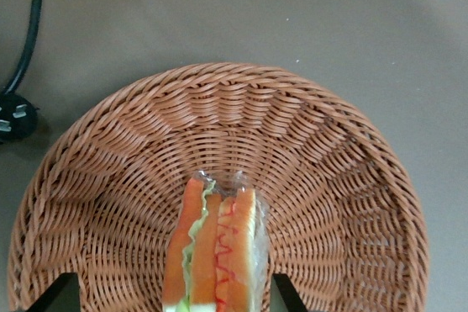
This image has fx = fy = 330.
Input: Work out how far left or right the reddish-brown basket at (x=333, y=179) is from the claw.
(A) right: 12.1 centimetres (B) left: 12.1 centimetres
Output: A
Input: How far in front of the tool tip does the reddish-brown basket at (x=333, y=179) sit along the gripper's axis, ignoring sideways offset?
(A) 40.5 centimetres (B) 78.3 centimetres (C) 10.8 centimetres (D) 20.9 centimetres
Output: C
